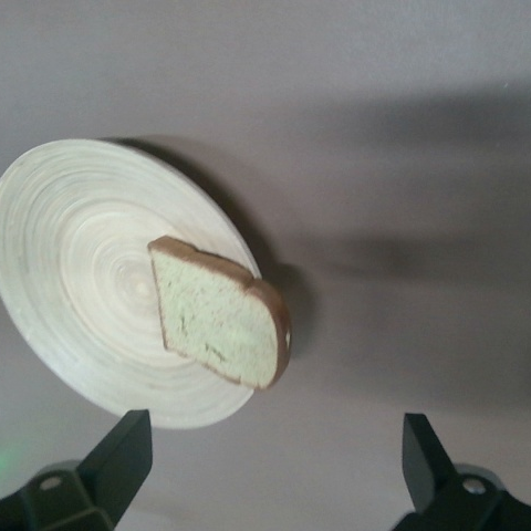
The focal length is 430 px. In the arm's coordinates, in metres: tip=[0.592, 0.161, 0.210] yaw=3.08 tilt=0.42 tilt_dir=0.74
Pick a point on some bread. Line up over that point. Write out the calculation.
Bread: pixel (224, 318)
Where the gripper would land: (370, 239)
Error right in the image ≈ -0.110 m
Error up in the image ≈ -0.061 m
Image right, in the arm's axes = (cos(yaw), sin(yaw)) = (cos(3.08), sin(3.08)) = (-0.998, 0.062)
Image up, in the arm's axes = (-sin(yaw), cos(yaw)) = (-0.062, -0.998)
Move = error right * image right + error up * image up = -0.110 * (-0.998, 0.062) + (-0.061) * (-0.062, -0.998) = (0.114, 0.054) m
Target = tip + move = (0.592, 0.161) + (0.114, 0.054) = (0.706, 0.215) m
Length of the move = sqrt(0.114^2 + 0.054^2) = 0.126 m
Lined up already (within 0.02 m)? 0.126 >= 0.02, so no
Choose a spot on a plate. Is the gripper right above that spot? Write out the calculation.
Plate: pixel (79, 207)
Where the gripper would land: (370, 239)
Error right in the image ≈ -0.270 m
Error up in the image ≈ 0.013 m
Image right, in the arm's axes = (cos(yaw), sin(yaw)) = (cos(3.08), sin(3.08)) = (-0.998, 0.062)
Image up, in the arm's axes = (-sin(yaw), cos(yaw)) = (-0.062, -0.998)
Move = error right * image right + error up * image up = -0.270 * (-0.998, 0.062) + 0.013 * (-0.062, -0.998) = (0.269, -0.030) m
Target = tip + move = (0.592, 0.161) + (0.269, -0.030) = (0.861, 0.131) m
Length of the move = sqrt(0.269^2 + (-0.030)^2) = 0.271 m
Lined up (within 0.02 m)? 0.271 >= 0.02, so no
